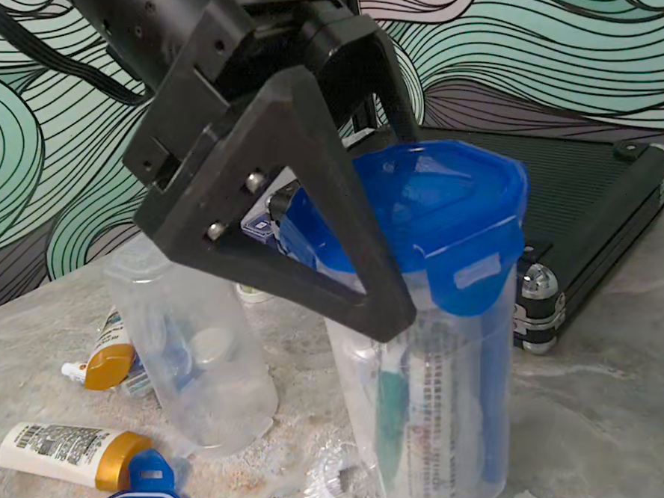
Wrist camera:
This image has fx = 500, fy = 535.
sensor-to-point at (123, 133) distance = 66.3 cm
sensor-to-point at (653, 427) distance = 31.2 cm
sensor-to-point at (90, 251) distance = 68.6 cm
sensor-to-point at (114, 1) distance = 16.8 cm
sensor-to-point at (506, 165) distance = 18.3 cm
sensor-to-point at (636, 3) distance = 47.6 cm
the point at (567, 431) distance to camera = 31.8 cm
